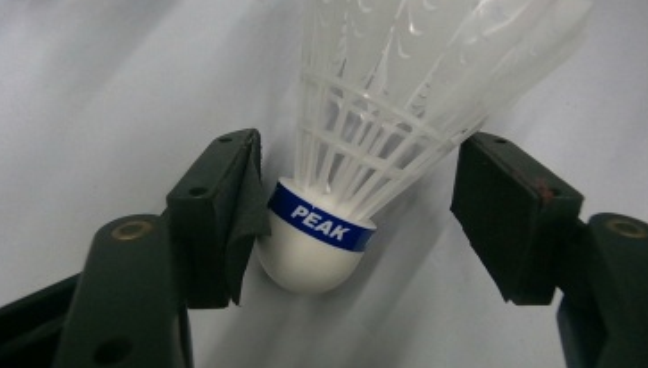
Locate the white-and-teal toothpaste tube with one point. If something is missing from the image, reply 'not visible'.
not visible

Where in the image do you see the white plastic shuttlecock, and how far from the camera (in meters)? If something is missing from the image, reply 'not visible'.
(318,245), 0.100 metres

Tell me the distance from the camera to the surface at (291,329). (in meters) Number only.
0.121

